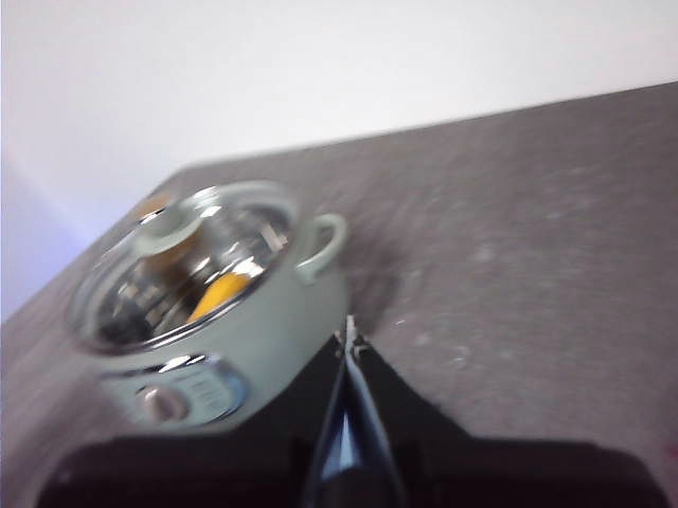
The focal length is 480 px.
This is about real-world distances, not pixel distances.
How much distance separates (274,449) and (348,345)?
0.213ft

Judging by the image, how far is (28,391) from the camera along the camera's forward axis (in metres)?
0.618

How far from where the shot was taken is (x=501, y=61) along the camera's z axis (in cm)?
69.5

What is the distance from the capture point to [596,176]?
21.25 inches

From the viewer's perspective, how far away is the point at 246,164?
0.976 meters

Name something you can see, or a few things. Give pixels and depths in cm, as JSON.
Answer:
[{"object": "steamer", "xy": [211, 319], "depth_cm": 36.2}]

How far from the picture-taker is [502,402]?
37.2cm

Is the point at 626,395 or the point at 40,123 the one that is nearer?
the point at 626,395

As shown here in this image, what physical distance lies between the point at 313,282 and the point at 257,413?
329mm

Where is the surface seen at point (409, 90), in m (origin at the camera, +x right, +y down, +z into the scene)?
(0.100, -0.264, 0.778)

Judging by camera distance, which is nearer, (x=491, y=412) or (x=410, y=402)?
(x=410, y=402)

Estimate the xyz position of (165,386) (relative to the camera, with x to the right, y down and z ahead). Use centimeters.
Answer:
(-14.1, 10.5, 37.3)

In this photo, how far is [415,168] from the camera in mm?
703

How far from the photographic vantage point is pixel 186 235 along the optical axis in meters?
0.419

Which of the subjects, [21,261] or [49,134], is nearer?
[21,261]

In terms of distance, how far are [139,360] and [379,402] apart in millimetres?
327

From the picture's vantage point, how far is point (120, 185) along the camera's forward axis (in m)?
1.243

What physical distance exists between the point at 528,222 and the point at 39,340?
2.299ft
